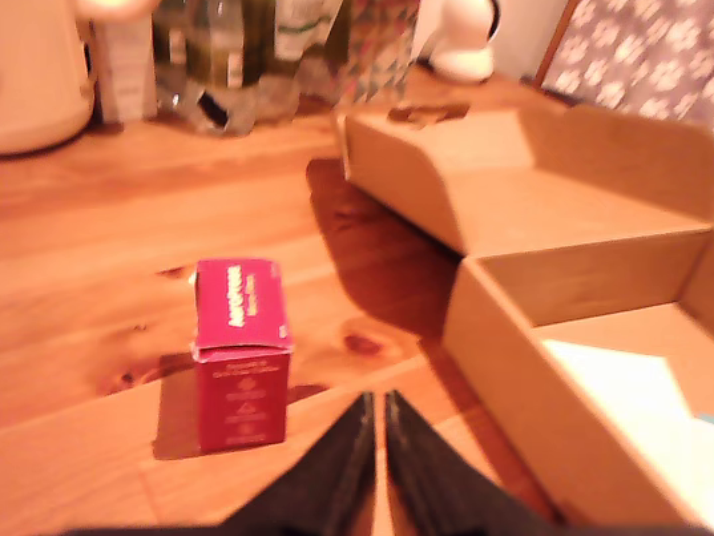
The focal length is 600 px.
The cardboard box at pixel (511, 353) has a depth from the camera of 32 cm.
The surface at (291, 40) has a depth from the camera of 63 cm.
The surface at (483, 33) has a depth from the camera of 84 cm.
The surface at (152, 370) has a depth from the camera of 36 cm.
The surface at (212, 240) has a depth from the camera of 47 cm.
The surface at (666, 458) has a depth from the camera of 34 cm.
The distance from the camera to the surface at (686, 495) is 32 cm.
